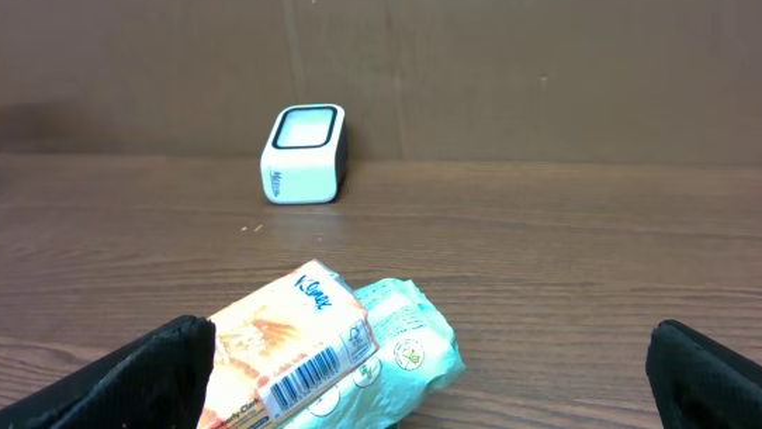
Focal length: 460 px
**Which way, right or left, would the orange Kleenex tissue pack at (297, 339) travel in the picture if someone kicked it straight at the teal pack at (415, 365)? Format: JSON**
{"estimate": "right"}

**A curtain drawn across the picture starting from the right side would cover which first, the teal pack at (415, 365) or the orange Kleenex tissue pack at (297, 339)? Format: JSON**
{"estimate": "the teal pack"}

